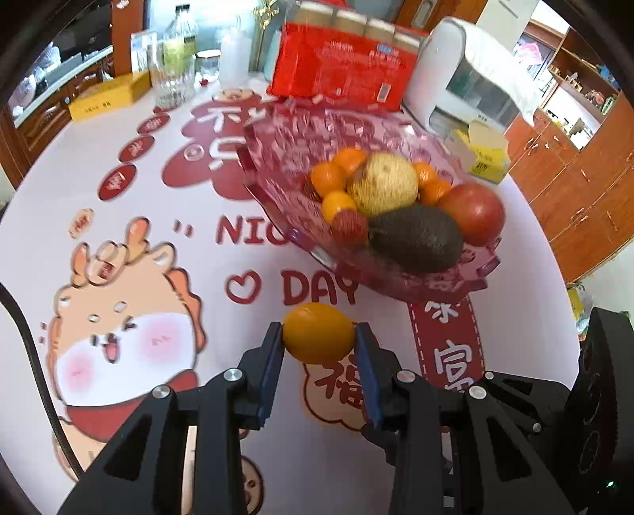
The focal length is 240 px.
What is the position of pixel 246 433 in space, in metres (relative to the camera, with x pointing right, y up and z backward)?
(-0.049, -0.117, -0.140)

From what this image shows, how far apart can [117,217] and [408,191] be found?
0.29 m

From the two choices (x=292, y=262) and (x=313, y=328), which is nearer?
(x=313, y=328)

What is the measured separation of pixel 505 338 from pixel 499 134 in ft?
1.46

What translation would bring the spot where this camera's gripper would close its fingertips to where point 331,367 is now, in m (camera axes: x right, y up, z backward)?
(0.013, -0.042, -0.048)

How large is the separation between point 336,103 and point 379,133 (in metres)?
0.07

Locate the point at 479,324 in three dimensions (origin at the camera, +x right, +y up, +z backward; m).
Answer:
(0.192, -0.065, -0.233)

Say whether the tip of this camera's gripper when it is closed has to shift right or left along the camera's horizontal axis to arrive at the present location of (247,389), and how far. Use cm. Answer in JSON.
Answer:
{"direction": "left", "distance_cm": 2.3}

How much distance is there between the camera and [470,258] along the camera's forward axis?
0.20 m

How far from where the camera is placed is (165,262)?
0.606 feet

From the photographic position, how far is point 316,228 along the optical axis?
205 millimetres

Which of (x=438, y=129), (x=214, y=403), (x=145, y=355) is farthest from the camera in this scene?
(x=438, y=129)

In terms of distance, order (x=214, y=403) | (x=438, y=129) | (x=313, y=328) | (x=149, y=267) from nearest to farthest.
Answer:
(x=214, y=403)
(x=313, y=328)
(x=149, y=267)
(x=438, y=129)

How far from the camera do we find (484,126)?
1.179 ft

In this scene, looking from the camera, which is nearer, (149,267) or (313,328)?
(313,328)

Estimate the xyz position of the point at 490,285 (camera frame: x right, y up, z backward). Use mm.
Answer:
(236, -23, -266)

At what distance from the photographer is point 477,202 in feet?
0.56

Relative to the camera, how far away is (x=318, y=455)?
0.14 metres

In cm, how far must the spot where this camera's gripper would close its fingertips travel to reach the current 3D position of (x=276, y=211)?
7.6

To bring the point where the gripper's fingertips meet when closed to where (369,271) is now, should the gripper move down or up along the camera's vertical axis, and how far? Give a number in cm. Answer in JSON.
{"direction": "up", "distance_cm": 3.3}

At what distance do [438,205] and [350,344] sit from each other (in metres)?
0.16

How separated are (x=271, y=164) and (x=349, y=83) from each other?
0.31 m

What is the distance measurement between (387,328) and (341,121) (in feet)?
0.82

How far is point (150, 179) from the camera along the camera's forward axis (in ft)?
0.72

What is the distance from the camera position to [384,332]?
0.20m

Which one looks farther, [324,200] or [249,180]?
[324,200]

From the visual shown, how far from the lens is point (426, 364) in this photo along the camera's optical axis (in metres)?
0.20
